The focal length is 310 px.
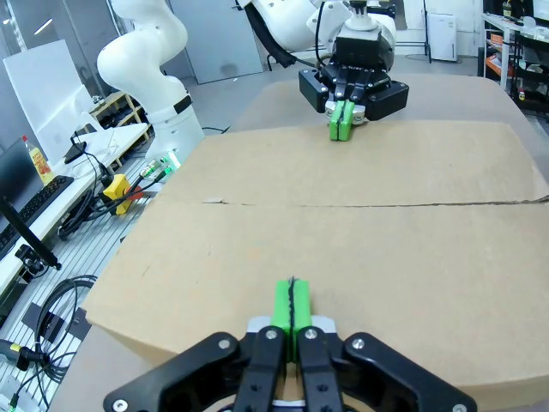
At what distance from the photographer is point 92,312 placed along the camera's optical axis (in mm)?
189

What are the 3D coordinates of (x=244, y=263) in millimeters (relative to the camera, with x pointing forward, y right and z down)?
(196, -20, 31)

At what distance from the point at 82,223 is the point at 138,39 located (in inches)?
20.59

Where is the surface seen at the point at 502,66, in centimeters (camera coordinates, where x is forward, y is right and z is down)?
(184.3, 190.5, -124.0)

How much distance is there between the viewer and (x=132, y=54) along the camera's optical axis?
51.3 cm

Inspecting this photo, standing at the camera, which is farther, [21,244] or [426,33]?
[426,33]

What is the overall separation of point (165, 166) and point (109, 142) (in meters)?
0.42

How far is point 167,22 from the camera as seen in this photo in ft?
1.91

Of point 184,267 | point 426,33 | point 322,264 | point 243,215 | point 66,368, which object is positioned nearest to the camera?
point 322,264

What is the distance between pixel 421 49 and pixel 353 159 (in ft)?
12.50

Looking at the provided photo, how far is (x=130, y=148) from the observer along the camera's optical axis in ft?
3.44

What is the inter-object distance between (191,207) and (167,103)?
482mm

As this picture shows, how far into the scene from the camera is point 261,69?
357.2 centimetres

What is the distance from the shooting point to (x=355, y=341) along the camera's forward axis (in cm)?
9.3

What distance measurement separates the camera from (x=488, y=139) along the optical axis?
0.773 feet

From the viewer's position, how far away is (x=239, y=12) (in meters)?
3.04

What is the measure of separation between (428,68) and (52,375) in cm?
368.2

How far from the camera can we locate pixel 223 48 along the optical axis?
3450 mm

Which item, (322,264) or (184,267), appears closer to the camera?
(322,264)

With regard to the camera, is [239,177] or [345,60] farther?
[345,60]

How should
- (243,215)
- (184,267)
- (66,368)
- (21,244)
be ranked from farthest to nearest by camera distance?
(21,244), (66,368), (243,215), (184,267)

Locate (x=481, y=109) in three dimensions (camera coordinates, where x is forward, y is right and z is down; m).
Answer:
(0.463, 0.390, -0.199)

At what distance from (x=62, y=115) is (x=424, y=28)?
3.73 meters
